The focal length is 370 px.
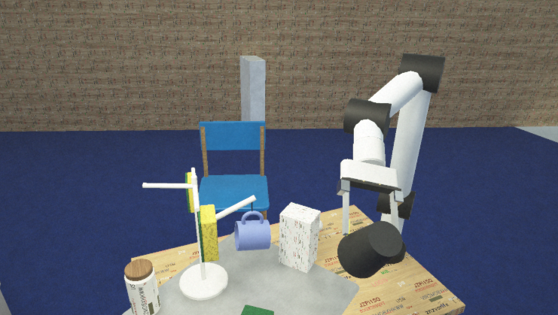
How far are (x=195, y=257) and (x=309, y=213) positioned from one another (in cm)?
36.5

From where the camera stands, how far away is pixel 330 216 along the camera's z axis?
4.159 feet

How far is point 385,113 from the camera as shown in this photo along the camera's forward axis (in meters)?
0.78

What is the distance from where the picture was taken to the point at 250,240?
905 mm

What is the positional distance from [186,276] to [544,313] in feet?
7.02

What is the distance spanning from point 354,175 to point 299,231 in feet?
1.00

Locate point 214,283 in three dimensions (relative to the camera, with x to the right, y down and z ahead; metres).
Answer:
(-0.171, 0.332, 0.954)

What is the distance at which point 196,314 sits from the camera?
0.88 meters

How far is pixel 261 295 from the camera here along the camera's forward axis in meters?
0.94

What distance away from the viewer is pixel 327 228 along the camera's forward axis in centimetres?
120.1

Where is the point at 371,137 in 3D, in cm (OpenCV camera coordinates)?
(19.2, -4.0, 76.1)

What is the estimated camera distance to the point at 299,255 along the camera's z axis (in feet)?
3.28

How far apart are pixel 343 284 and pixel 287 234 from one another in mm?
201

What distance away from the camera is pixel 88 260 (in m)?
2.36

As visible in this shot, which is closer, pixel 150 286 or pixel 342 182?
pixel 342 182

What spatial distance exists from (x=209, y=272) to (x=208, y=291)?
68 mm

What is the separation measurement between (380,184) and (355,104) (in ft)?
0.62

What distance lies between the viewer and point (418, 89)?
82.6cm

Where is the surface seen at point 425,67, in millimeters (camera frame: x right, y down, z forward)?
(322, -198, 811)
